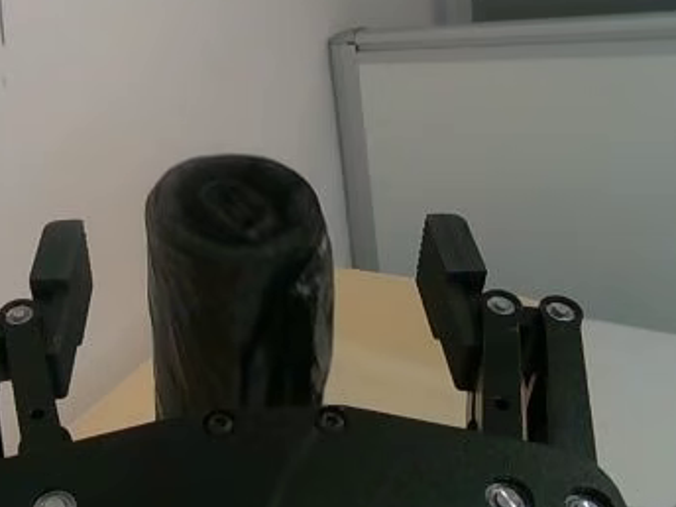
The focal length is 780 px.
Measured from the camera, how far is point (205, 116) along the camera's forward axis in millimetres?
601

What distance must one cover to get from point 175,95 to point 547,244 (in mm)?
422

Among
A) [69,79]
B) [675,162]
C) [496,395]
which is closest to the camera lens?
[496,395]

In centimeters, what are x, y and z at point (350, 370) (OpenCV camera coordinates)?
(0.9, 9.5, 65.4)

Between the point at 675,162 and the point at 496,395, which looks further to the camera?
the point at 675,162

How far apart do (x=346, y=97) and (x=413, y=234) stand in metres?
0.168

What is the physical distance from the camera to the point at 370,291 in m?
0.719

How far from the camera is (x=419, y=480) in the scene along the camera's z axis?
13.0cm

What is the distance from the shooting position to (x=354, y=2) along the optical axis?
2.623ft

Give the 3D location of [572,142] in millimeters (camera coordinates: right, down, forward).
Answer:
(218, -106, 753)

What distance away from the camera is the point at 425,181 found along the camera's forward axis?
81.9 centimetres

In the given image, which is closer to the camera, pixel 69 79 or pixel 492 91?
pixel 69 79

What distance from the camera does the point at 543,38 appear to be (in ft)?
2.339

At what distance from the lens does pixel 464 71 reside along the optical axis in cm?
75.1

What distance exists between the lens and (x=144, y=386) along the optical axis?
57.2cm

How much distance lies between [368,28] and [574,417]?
72.9 cm

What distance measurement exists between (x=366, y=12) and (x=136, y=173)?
0.391 metres

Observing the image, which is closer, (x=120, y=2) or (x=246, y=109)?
(x=120, y=2)

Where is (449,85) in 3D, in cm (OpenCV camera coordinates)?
(10.7, -16.5, 76.3)

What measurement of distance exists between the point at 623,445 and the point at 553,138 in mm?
277

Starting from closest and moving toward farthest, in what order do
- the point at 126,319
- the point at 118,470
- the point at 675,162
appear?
the point at 118,470, the point at 126,319, the point at 675,162

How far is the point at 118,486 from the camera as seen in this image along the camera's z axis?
0.414 feet

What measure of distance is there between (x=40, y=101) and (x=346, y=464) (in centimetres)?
38.6
